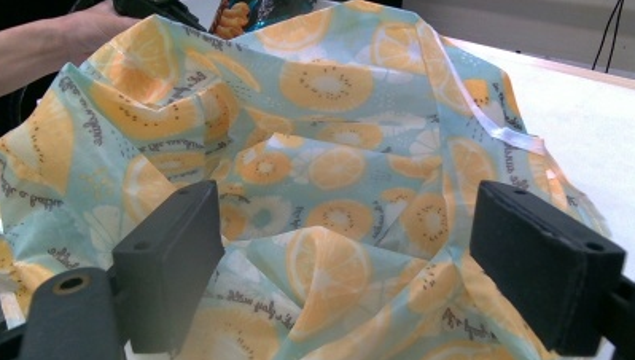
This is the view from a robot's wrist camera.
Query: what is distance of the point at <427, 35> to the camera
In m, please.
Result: I'd say 0.182m.
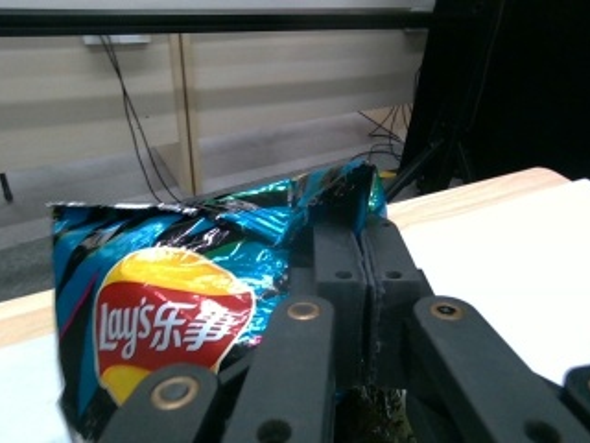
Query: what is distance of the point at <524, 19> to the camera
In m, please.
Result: I'd say 1.219m.
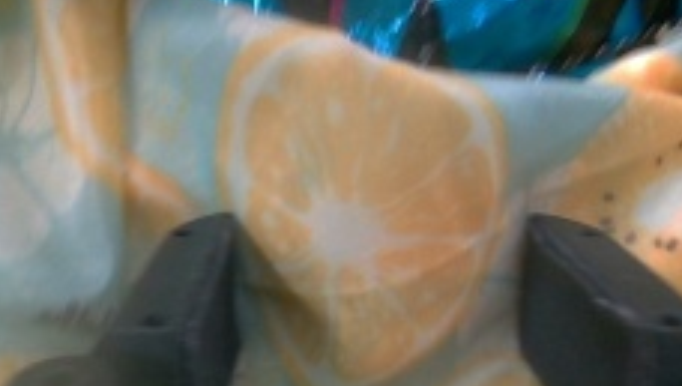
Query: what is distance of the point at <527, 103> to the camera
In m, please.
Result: I'd say 0.104m.
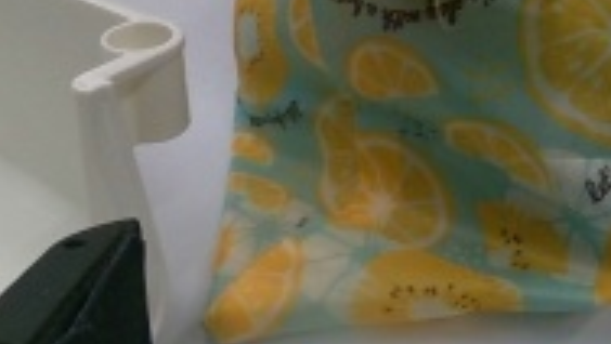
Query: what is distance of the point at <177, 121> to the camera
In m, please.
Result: I'd say 0.180m.
